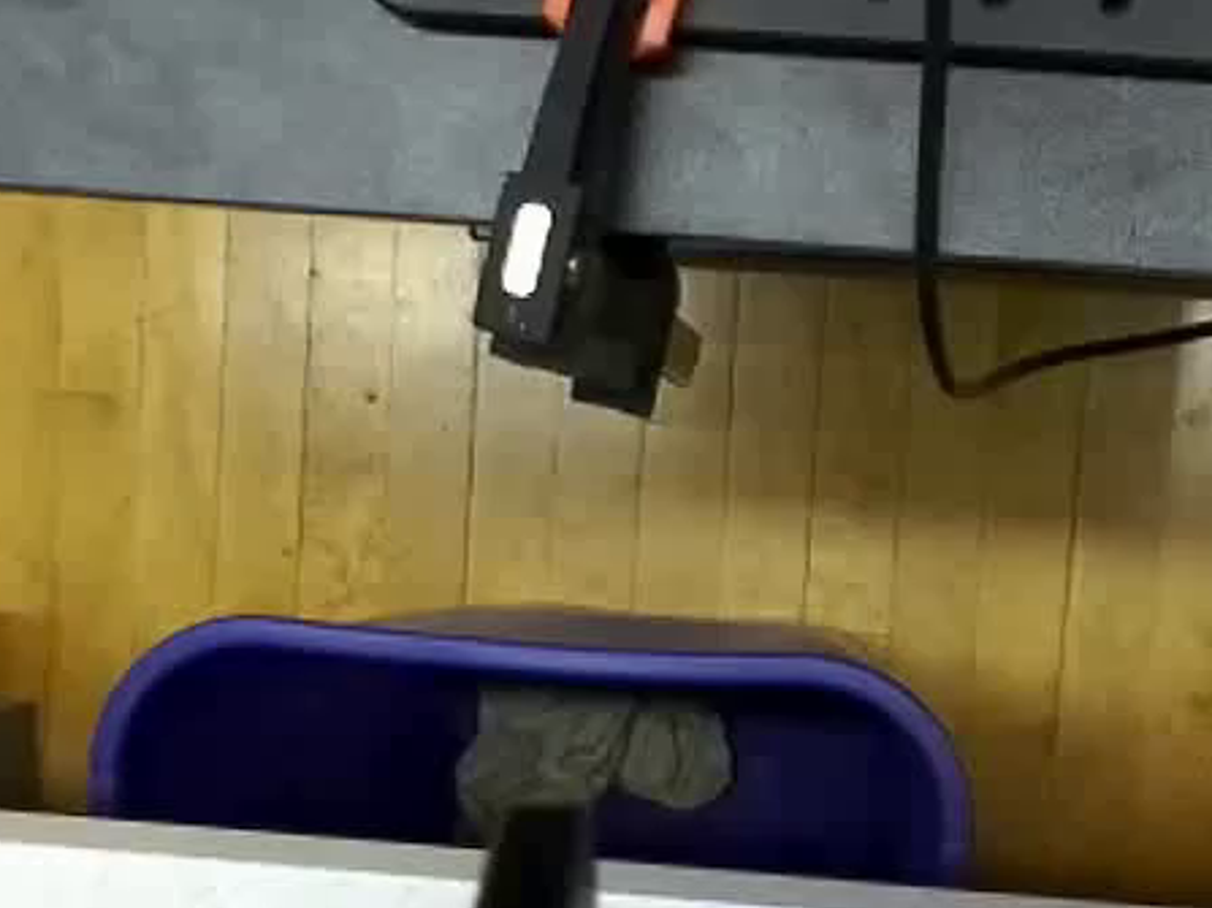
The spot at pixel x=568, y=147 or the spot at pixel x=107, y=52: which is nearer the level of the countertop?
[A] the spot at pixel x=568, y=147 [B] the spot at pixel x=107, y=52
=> [B] the spot at pixel x=107, y=52
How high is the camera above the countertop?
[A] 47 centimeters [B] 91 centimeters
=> [A] 47 centimeters
